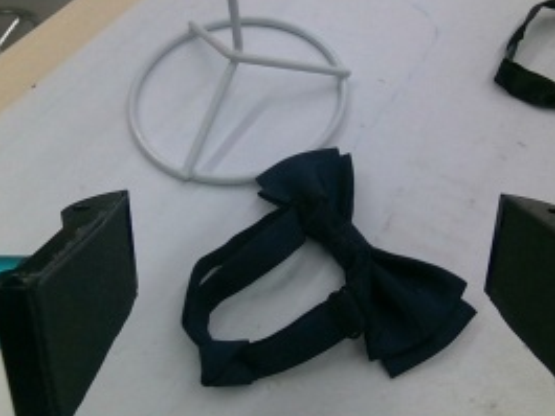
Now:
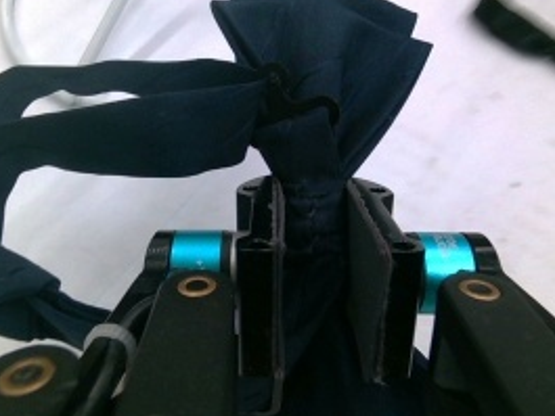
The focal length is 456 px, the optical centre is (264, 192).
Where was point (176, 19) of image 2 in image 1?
[257, 107]
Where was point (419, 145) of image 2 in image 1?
[460, 189]
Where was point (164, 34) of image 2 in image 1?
[250, 119]
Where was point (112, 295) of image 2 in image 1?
hidden
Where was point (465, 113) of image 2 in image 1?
[496, 161]
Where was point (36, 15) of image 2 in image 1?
[154, 113]
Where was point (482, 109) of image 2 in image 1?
[510, 156]
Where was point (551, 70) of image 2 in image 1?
out of view
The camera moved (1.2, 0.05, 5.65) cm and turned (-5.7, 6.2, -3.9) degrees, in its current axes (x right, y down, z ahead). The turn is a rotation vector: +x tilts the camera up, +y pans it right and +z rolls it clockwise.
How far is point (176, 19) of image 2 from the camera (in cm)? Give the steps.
In image 1: (257, 107)
Lens distortion: small
With the camera's turn undone = (257, 107) rotated by (5.7, -6.2, 3.9) degrees = (214, 56)
Parallax in x = 214 - 176 = 38 px
Pixels from centre = 214 - 264 = -50 px
Depth = (focal length × move right - pixels from centre × move ahead) / parallax = (456 × 1.2 - (-50) × 5.65) / 38 = (547.2 - (-282.5)) / 38 = 829.7 / 38 = 21.8 cm
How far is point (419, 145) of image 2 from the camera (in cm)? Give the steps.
In image 1: (460, 189)
Lens distortion: small
With the camera's turn undone = (460, 189) rotated by (5.7, -6.2, 3.9) degrees = (406, 156)
Parallax in x = 406 - 419 = -13 px
Pixels from centre = 406 - 264 = 142 px
Depth = (focal length × move right - pixels from centre × move ahead) / parallax = (456 × 1.2 - 142 × 5.65) / (-13) = (547.2 - 802.3) / (-13) = -255.1 / (-13) = 19.6 cm
